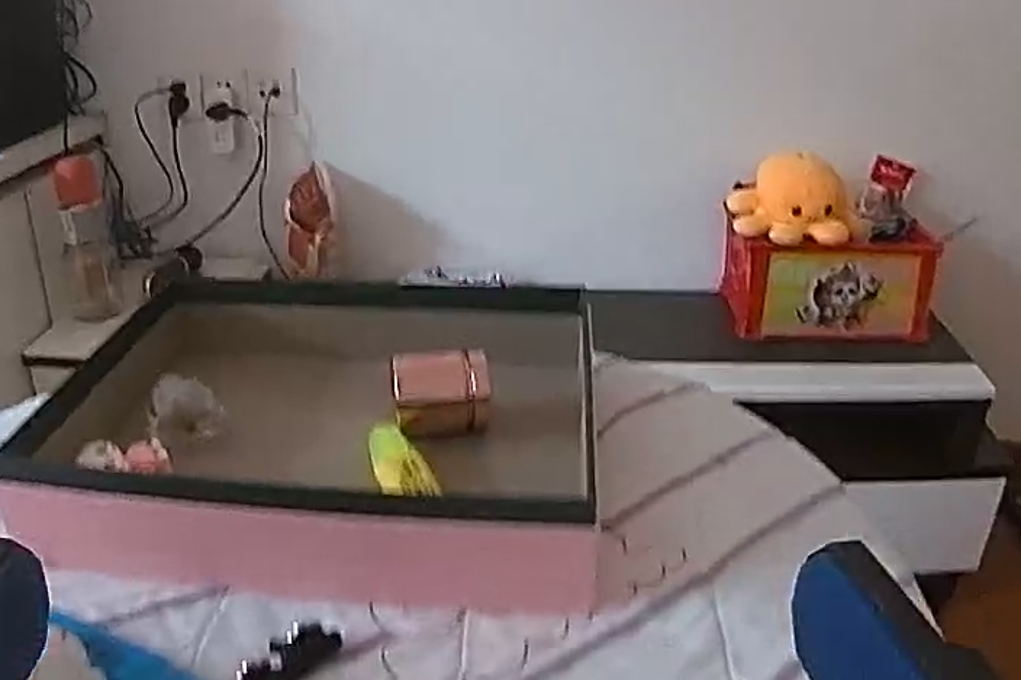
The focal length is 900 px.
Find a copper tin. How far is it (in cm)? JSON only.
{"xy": [440, 392], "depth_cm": 47.6}
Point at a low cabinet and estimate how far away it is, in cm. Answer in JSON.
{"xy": [838, 392], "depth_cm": 114.3}
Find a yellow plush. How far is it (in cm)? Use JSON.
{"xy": [794, 195], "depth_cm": 123.4}
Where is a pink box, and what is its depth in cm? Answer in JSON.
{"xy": [287, 544], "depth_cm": 37.0}
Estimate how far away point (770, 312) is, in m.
1.29
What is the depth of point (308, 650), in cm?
33.9
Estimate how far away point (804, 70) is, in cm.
134.5
